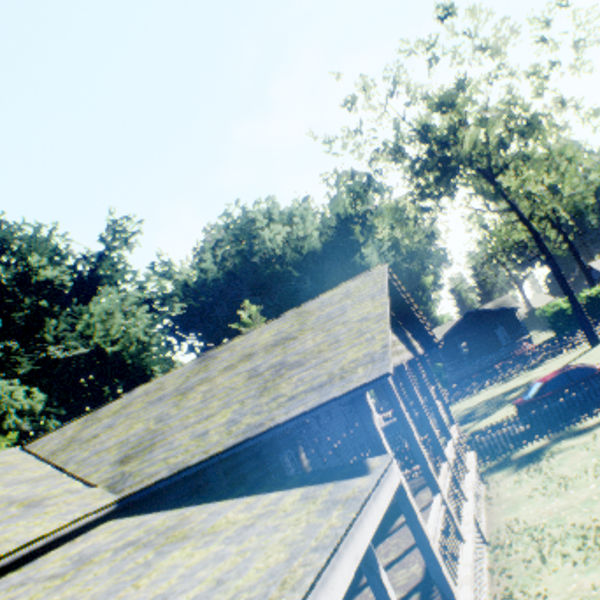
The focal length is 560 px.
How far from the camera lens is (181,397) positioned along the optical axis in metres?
11.5

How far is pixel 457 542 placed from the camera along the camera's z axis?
9.25 m

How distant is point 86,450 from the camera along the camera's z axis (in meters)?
11.7

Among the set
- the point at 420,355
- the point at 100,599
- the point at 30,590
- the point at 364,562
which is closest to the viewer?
the point at 100,599

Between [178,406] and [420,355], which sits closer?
[178,406]

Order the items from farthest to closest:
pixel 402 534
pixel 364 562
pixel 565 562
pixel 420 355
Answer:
1. pixel 420 355
2. pixel 402 534
3. pixel 565 562
4. pixel 364 562

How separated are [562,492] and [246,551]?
35.4ft

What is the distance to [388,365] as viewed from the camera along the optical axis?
23.9 ft

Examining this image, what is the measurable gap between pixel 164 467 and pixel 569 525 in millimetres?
8153

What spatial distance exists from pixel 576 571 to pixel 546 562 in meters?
0.88

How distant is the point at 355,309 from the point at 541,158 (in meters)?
63.4

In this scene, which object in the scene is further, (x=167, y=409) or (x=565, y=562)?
(x=167, y=409)

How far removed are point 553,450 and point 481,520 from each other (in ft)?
15.6

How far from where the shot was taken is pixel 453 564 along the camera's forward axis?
8469 mm

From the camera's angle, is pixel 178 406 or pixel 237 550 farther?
pixel 178 406

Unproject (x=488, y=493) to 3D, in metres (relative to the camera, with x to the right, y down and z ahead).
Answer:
(5.51, 5.66, 15.39)

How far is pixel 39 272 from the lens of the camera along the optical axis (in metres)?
44.8

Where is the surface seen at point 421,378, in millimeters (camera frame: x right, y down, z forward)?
(3373, 2160, 14851)

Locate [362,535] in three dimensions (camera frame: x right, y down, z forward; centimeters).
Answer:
(60, 221, 507)

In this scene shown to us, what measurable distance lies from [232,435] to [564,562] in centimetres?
646

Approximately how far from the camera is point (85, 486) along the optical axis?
931 cm

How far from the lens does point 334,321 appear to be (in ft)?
34.9

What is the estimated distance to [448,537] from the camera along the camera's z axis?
29.6 ft
